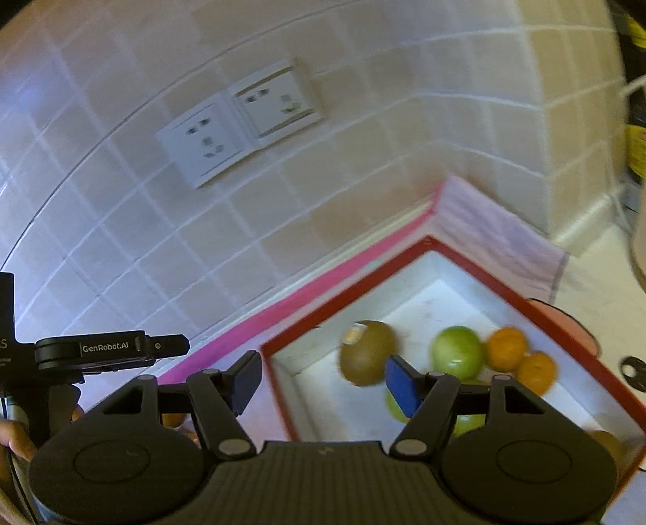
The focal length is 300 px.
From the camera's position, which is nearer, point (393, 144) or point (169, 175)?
point (169, 175)

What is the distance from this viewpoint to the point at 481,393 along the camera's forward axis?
0.079 m

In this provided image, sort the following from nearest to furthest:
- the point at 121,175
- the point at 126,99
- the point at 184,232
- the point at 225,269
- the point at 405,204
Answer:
the point at 126,99 < the point at 121,175 < the point at 184,232 < the point at 225,269 < the point at 405,204

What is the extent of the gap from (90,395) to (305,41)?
66.6 cm

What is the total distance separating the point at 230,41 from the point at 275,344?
34.2cm

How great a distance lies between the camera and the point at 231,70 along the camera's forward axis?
0.866 ft

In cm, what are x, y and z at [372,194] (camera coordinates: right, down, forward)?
(6.7, -12.6, 40.1)

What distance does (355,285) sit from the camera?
0.314 meters

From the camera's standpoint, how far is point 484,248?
33.0cm

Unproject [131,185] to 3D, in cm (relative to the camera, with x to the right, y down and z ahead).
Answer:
(-22.8, -11.9, 29.4)

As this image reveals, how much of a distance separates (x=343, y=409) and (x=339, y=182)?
10.77 inches

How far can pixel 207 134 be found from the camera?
291mm

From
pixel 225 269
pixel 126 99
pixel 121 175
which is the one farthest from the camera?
pixel 225 269

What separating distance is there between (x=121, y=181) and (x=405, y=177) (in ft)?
1.231

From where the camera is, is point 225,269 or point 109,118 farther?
point 225,269

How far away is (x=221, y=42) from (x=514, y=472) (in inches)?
15.48

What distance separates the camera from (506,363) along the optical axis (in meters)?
0.222

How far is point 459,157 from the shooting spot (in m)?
0.360

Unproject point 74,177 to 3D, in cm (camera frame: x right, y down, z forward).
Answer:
(-30.3, -13.1, 25.8)

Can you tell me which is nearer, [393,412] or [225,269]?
[393,412]

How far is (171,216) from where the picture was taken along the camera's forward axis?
332 mm

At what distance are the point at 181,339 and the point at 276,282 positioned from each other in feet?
0.672

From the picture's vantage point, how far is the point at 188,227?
0.347 metres
